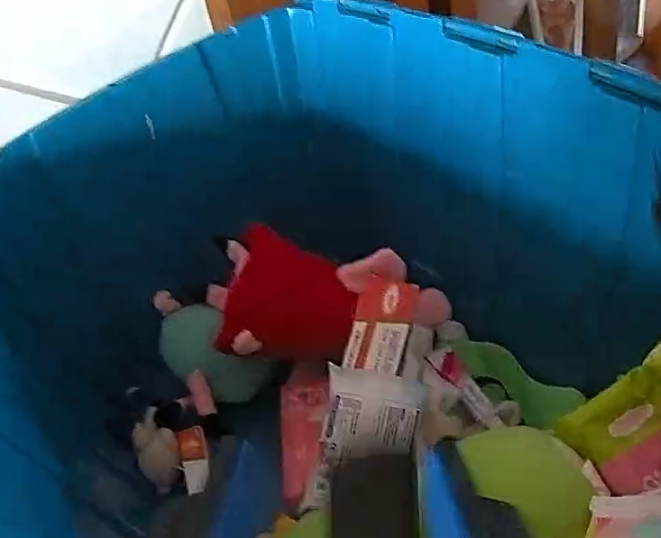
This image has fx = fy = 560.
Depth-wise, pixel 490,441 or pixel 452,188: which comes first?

Pixel 490,441.

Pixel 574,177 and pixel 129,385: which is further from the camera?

Pixel 129,385.

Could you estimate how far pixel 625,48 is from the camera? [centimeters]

127.6 cm.

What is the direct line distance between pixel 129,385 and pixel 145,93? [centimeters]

27.6 cm.

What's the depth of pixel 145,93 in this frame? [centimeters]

42.5 cm.

